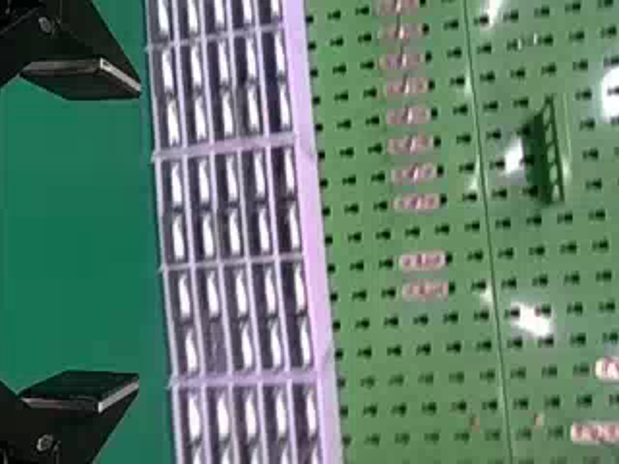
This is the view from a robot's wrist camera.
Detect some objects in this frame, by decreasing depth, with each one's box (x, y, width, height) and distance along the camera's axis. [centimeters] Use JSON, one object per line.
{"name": "silver metal part", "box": [379, 23, 45, 20], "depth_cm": 72.6}
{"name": "silver metal part", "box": [379, 52, 47, 20], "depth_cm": 72.6}
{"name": "silver metal part", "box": [385, 75, 44, 22], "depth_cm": 72.1}
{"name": "silver metal part", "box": [387, 106, 44, 20], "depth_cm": 72.0}
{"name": "silver metal part", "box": [387, 135, 48, 20], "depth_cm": 71.5}
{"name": "silver metal part", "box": [395, 193, 46, 20], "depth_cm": 71.4}
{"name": "silver metal part", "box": [391, 162, 46, 24], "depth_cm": 71.4}

